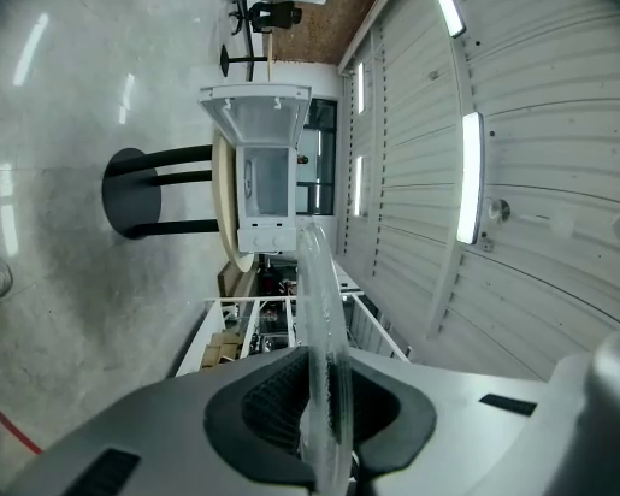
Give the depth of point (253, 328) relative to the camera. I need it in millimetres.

1668 mm

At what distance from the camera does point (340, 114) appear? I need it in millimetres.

4952 mm

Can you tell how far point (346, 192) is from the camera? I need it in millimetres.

5384 mm

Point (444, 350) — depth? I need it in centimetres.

188.4 cm

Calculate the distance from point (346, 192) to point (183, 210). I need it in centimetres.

461.5 cm

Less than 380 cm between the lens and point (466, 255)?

yes

